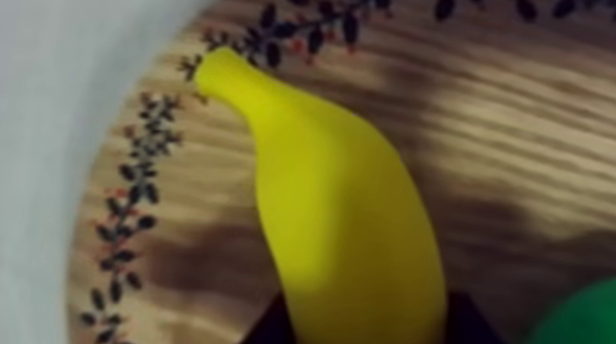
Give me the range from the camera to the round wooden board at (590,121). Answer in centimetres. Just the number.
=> 14.2
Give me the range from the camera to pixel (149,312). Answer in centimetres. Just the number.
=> 19.4
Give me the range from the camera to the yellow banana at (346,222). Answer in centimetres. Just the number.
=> 11.7
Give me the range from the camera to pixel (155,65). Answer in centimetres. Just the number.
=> 17.9
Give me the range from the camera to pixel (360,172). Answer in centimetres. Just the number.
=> 12.0
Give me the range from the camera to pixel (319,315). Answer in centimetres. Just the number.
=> 11.5
